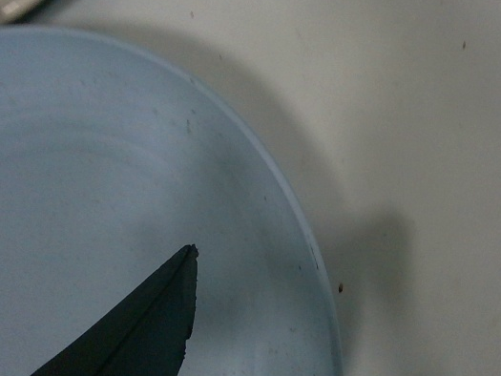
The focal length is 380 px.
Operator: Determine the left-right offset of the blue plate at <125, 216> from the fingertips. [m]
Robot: 0.076 metres to the left.
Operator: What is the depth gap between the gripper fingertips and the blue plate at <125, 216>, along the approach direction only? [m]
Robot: It's 0.038 metres.
